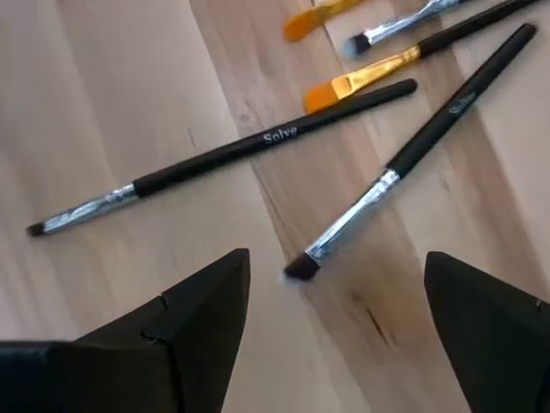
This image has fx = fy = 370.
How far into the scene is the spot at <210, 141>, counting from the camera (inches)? 5.2
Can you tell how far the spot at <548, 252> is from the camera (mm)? 131
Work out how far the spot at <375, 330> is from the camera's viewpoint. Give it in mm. 127
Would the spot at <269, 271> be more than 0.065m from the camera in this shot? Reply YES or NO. YES
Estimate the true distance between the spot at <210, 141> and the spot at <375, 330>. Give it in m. 0.088
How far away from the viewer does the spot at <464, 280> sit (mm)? 81
